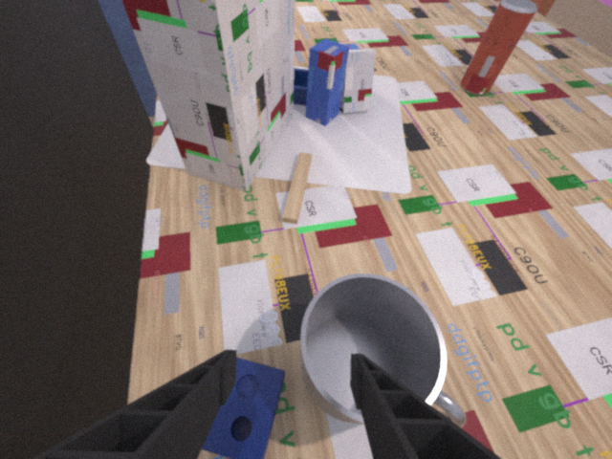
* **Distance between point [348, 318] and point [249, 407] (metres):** 0.117
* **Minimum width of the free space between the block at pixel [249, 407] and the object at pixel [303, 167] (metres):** 0.159
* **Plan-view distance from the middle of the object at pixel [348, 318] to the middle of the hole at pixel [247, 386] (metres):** 0.090
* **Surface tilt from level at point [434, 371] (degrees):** 87
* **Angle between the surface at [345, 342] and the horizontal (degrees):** 0
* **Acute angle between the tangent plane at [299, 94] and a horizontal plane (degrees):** 89
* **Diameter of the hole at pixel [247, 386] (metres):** 0.017
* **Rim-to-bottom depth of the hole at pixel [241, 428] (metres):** 0.015
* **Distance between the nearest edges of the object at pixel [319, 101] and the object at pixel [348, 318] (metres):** 0.292
